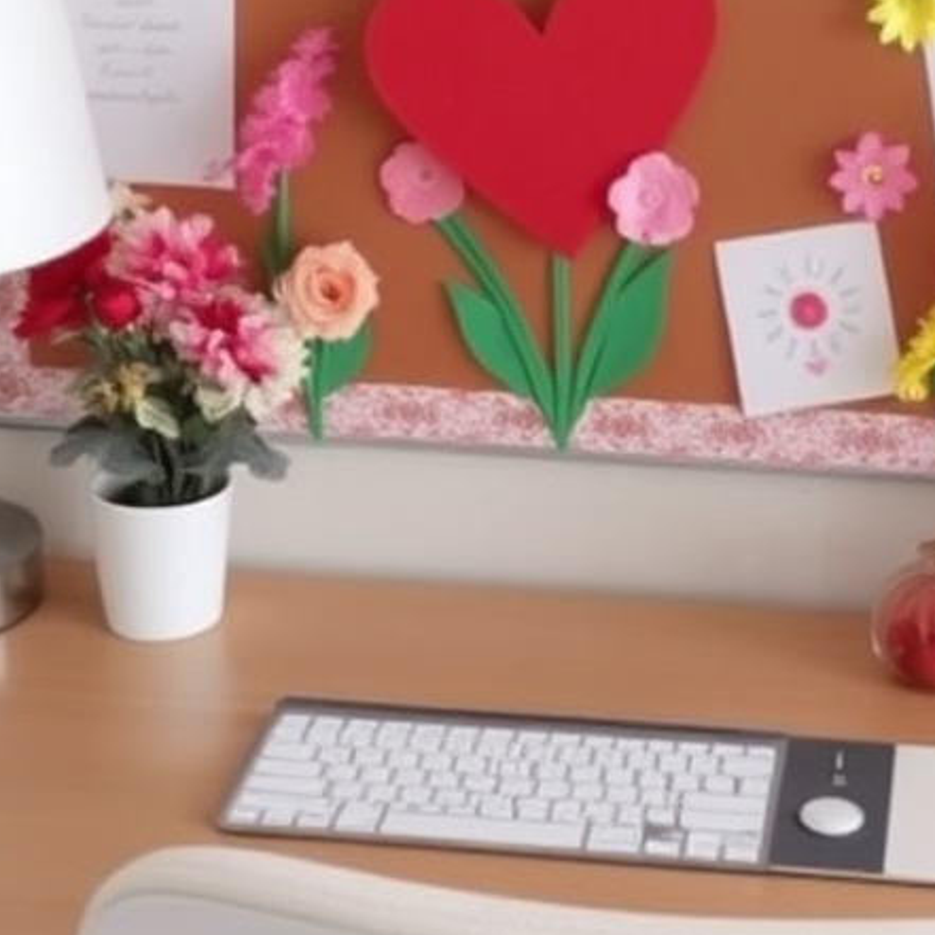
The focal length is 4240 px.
Operator: Can you tell how far the red paper heart near (548,79) is from the camera? A rough figure will do. Answer in a sentence.
Robot: The red paper heart near (548,79) is at a depth of 2.5m.
